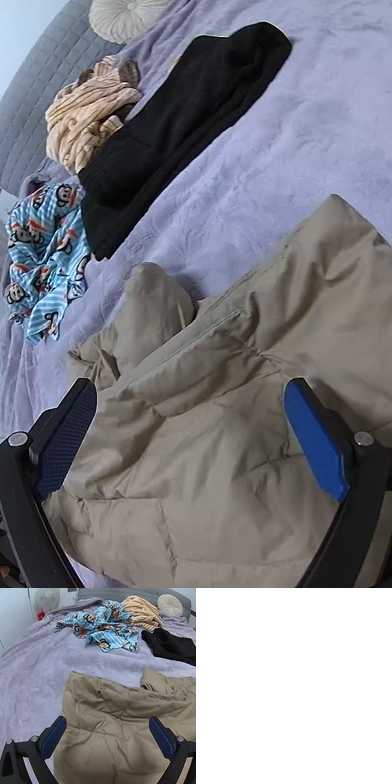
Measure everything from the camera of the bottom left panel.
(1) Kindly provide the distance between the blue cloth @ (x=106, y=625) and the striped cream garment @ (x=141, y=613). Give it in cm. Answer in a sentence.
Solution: The straight-line distance between the blue cloth @ (x=106, y=625) and the striped cream garment @ (x=141, y=613) is 37 cm.
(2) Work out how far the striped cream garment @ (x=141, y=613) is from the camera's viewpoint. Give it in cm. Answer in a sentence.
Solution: The camera is separated from the striped cream garment @ (x=141, y=613) by 58 cm.
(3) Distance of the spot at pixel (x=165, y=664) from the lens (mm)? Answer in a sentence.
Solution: The estimated depth of the spot at pixel (x=165, y=664) from the camera is 341 mm.
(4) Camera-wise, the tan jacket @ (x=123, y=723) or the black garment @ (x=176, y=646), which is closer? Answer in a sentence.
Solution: Of the two, the tan jacket @ (x=123, y=723) and the black garment @ (x=176, y=646), the one nearest the camera is the tan jacket.
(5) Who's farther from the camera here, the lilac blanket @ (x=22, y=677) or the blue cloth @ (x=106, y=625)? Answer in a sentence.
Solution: Between the lilac blanket @ (x=22, y=677) and the blue cloth @ (x=106, y=625), the more distant from the lens is the blue cloth.
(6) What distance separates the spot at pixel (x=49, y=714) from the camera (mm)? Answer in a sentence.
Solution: The distance from the camera to the spot at pixel (x=49, y=714) is 247 mm.
